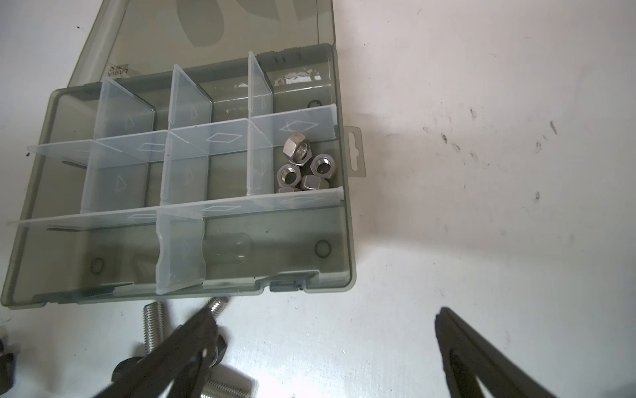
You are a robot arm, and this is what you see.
finger alignment to the case lid seen at <213, 34>: left: 14 cm and up: 14 cm
forward distance from fingertips along the approach axis to the case lid seen at <213, 34>: 29 cm
